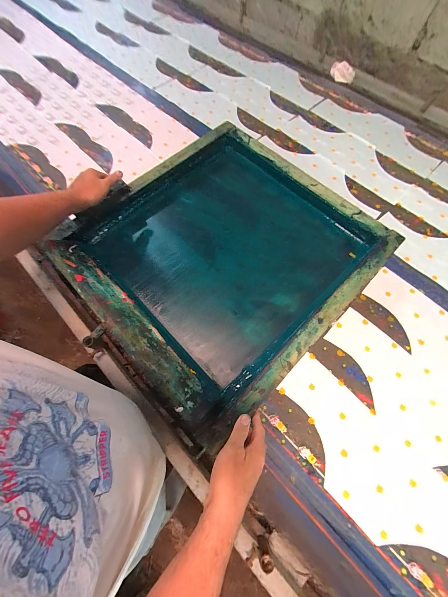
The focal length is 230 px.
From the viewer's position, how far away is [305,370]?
49.9cm

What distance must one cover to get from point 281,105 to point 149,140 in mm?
480

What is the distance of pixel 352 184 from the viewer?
70.1 cm

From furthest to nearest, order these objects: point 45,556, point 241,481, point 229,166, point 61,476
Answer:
point 229,166, point 241,481, point 61,476, point 45,556

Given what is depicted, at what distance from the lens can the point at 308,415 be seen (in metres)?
0.468

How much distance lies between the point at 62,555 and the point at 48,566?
0.012 meters

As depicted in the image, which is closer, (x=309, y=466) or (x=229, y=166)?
(x=309, y=466)

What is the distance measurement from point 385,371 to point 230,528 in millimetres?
421

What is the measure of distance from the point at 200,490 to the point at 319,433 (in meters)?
0.249

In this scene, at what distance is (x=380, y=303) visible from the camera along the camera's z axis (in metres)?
0.557

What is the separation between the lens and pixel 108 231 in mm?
620

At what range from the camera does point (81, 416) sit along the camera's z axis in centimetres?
29.7

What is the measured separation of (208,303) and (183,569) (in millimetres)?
421

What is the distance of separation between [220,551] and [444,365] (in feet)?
1.823

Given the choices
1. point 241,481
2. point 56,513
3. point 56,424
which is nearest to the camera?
point 56,513

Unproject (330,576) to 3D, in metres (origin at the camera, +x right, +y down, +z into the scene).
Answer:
(0.176, 0.457, 0.380)

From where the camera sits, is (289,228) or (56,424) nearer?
(56,424)

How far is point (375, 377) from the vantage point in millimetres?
494

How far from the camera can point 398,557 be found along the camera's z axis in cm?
38.7

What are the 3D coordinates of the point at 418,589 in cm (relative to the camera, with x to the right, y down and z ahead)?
(31.4, 46.9, 37.2)

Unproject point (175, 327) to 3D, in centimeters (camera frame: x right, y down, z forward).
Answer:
(-11.3, 6.7, 53.8)

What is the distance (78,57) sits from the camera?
923 mm

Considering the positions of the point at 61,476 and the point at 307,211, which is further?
the point at 307,211
